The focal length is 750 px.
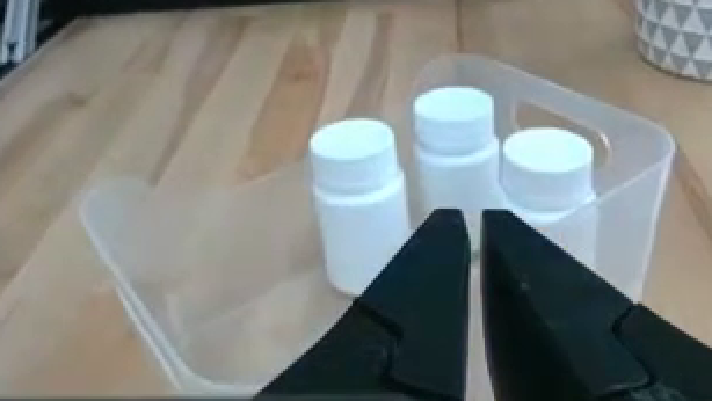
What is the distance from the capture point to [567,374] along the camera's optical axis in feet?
0.229

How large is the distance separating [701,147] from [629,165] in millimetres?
156

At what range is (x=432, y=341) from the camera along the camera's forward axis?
0.225 ft

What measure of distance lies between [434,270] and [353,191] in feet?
0.750

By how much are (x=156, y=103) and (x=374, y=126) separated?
0.933 feet

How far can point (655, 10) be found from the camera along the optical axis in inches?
19.53

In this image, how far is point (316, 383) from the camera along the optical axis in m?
0.063

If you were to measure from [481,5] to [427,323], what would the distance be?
24.87 inches

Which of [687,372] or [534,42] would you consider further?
[534,42]

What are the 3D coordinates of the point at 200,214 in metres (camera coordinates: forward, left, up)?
(0.342, 0.067, -0.005)

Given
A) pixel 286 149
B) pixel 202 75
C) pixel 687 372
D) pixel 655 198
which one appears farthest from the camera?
pixel 202 75

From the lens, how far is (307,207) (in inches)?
14.04

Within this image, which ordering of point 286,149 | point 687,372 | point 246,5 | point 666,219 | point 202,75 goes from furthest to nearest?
point 246,5 > point 202,75 > point 286,149 > point 666,219 > point 687,372

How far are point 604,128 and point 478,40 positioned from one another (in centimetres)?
31.0

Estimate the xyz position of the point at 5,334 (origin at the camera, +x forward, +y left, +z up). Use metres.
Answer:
(0.359, 0.156, -0.059)

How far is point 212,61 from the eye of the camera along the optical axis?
2.027 feet

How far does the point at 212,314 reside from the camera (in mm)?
353

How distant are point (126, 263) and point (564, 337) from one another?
0.264 meters

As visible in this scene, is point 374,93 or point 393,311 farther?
point 374,93

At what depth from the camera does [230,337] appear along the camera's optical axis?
33.9 centimetres

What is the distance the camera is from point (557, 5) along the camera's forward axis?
0.645m

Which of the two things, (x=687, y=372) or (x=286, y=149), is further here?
(x=286, y=149)

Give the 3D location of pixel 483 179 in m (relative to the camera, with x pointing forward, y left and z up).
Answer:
(0.339, -0.058, 0.010)
